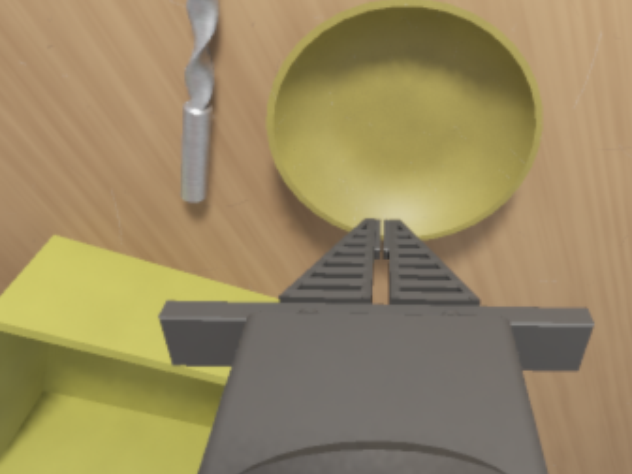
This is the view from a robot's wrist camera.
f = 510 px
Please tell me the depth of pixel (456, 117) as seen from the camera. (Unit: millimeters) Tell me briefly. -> That's 222 millimeters.
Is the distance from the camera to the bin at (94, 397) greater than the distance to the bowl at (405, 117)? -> yes
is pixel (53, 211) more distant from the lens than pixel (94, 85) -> yes
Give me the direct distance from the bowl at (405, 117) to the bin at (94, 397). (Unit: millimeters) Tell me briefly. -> Best guess: 300 millimeters.
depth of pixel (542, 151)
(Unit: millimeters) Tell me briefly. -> The camera is 231 millimeters from pixel (542, 151).
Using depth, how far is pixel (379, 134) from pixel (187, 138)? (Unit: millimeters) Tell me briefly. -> Somewhere around 87 millimeters.
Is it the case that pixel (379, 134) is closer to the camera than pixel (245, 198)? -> yes
